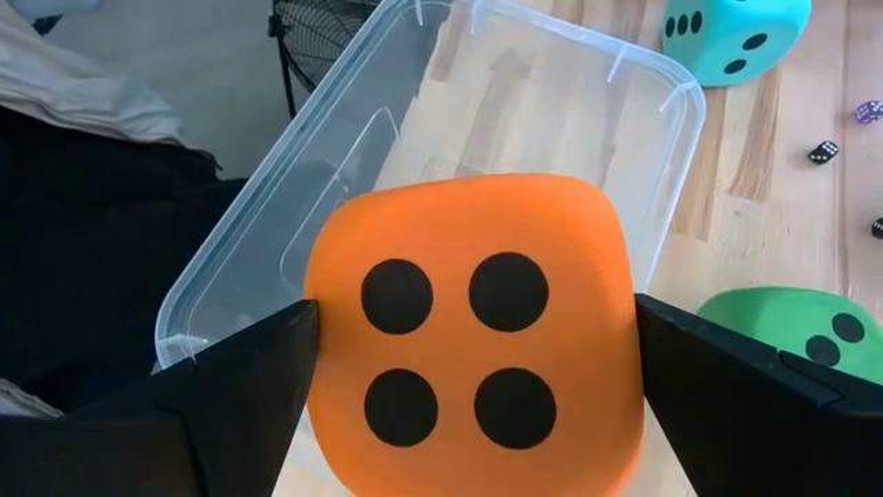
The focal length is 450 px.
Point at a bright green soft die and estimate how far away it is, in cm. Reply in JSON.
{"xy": [807, 322], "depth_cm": 25.4}
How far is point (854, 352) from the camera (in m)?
0.247
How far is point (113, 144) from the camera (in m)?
0.636
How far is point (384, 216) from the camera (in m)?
0.105
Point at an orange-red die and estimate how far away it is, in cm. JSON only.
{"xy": [476, 401], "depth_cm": 9.9}
